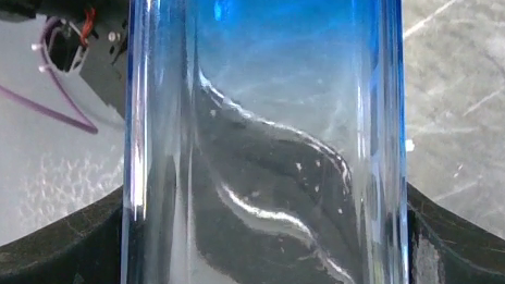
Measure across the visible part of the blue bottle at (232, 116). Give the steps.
Actual size ≈ 5.7 cm
Edges: (127, 116), (402, 116)
Size in the image = 402 − 127 = 275 px
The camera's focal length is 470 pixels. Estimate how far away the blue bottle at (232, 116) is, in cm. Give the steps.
Distance from the camera = focal length × actual size ÷ size in the image = 470 × 5.7 ÷ 275 = 9.7 cm
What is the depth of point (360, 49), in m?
0.10
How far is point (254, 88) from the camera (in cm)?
9.7
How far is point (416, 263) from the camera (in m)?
0.09
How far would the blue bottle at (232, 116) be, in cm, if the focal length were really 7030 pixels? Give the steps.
Distance from the camera = focal length × actual size ÷ size in the image = 7030 × 5.7 ÷ 275 = 145.7 cm
